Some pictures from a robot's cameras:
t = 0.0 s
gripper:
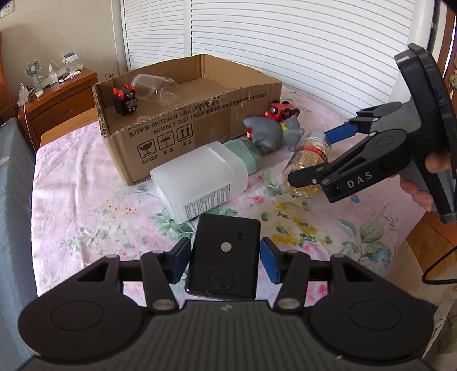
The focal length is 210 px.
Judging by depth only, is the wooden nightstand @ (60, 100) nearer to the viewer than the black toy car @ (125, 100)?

No

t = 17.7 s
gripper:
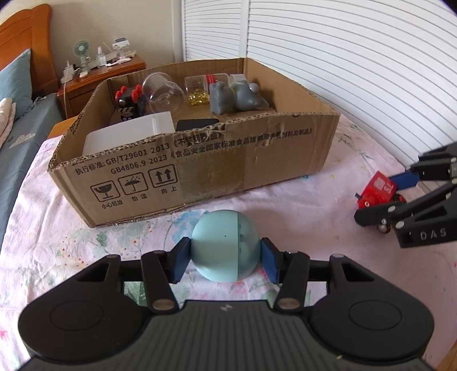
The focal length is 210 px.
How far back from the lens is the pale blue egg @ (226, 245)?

Approx. 132 mm

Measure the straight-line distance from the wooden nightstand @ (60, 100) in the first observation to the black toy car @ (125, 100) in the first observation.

Approx. 844 mm

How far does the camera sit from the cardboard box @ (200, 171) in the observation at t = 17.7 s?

Approx. 163 mm

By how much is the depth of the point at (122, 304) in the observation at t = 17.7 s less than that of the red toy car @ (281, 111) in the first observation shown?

216 mm

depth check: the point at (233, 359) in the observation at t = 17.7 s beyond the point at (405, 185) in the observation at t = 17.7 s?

No

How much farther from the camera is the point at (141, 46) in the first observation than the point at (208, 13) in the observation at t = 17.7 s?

213 mm

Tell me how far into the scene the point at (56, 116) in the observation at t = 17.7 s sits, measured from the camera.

Approx. 709 mm

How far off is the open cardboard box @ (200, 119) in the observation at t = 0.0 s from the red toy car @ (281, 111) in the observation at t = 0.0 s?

Approx. 115 mm

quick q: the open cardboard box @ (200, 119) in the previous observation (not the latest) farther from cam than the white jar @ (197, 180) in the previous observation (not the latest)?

Yes

